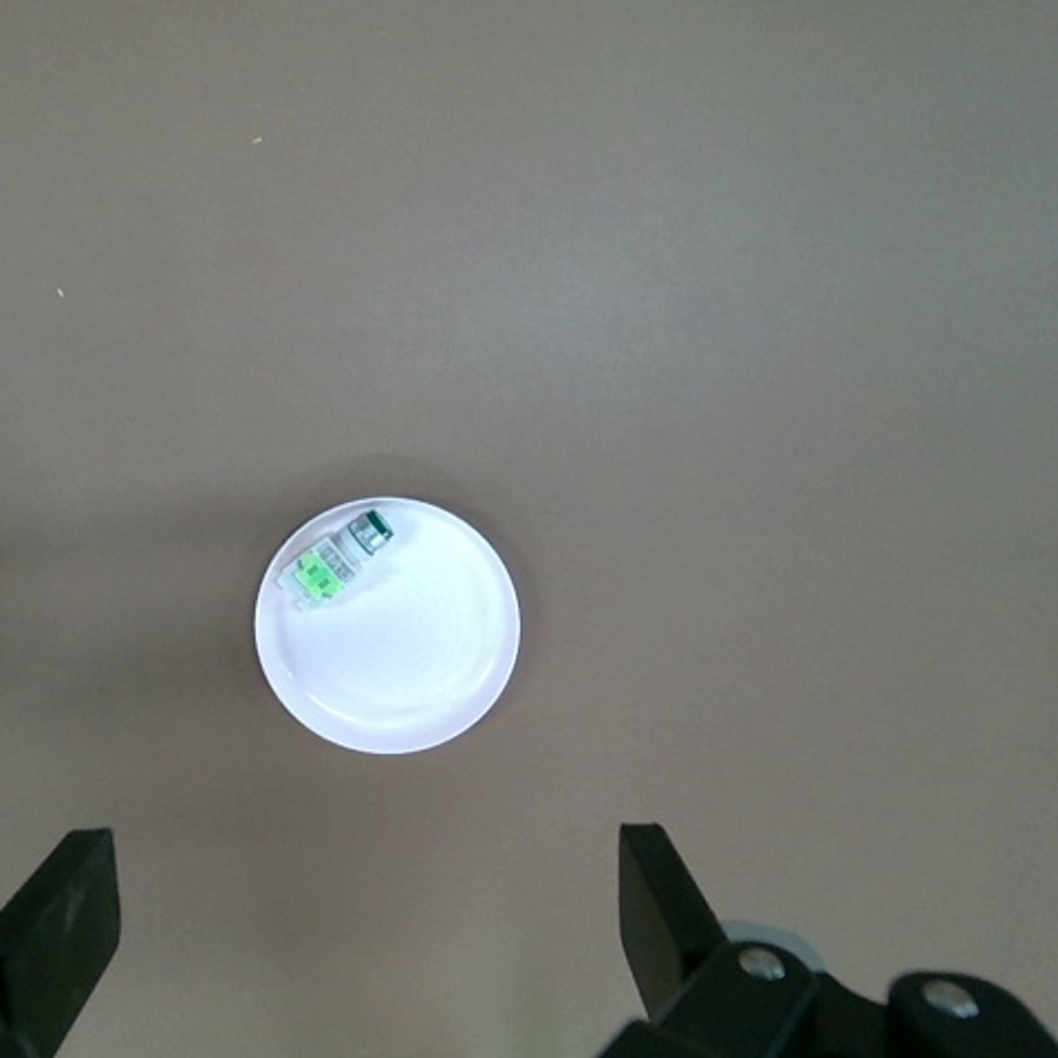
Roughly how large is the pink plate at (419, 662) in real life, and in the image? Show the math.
True size ≈ 18.5 cm
Opposite edges: (295, 718), (479, 534)
Size in pixels = √((479 − 295)² + (718 − 534)²) = 260 px
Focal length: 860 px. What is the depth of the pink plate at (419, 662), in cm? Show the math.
Depth = focal length × true size ÷ size in pixels = 860 × 18.5 ÷ 260 = 61.2 cm
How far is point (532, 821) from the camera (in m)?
0.637
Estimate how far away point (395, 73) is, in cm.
55.0
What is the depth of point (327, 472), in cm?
59.5
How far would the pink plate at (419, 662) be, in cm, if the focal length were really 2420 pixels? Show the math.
Depth = focal length × true size ÷ size in pixels = 2420 × 18.5 ÷ 260 = 172.2 cm
